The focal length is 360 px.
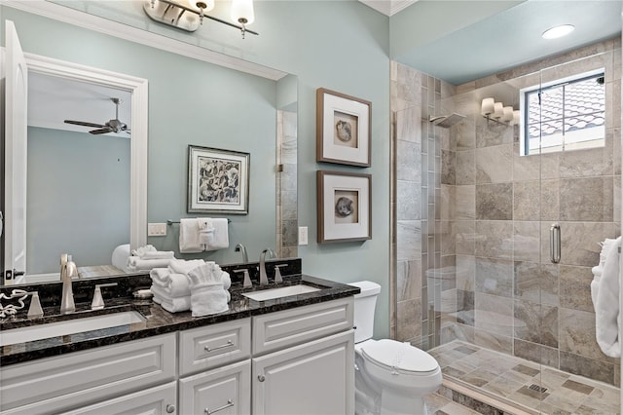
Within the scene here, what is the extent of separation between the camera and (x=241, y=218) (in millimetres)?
2014

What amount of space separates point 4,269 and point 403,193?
2384 millimetres

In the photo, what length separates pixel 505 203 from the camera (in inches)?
110

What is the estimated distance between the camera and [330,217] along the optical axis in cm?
237

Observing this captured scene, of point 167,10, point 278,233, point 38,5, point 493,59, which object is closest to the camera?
point 38,5

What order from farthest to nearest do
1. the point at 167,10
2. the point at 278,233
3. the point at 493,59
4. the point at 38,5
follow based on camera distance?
the point at 493,59, the point at 278,233, the point at 167,10, the point at 38,5

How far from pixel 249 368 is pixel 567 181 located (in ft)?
7.66

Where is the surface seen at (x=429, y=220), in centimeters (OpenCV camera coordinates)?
(95, 11, 291)

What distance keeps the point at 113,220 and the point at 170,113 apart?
58cm

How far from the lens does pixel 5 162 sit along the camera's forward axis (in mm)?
1350

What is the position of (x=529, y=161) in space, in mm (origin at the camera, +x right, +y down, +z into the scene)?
(1553, -330, 2586)

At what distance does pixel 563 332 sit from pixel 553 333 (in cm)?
6

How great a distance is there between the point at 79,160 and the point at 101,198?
18 cm

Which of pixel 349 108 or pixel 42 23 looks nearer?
pixel 42 23

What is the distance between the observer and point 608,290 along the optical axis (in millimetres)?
1783

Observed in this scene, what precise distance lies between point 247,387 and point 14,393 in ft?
2.40

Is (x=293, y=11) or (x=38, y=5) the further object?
(x=293, y=11)

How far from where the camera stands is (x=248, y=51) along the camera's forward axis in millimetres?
2049

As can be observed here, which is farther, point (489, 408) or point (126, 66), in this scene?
point (489, 408)

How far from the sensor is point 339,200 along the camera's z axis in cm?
241

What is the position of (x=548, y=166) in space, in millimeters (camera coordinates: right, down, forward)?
(1621, -283, 2479)

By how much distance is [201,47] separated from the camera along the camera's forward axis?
6.16ft

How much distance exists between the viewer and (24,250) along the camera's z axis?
1415 millimetres
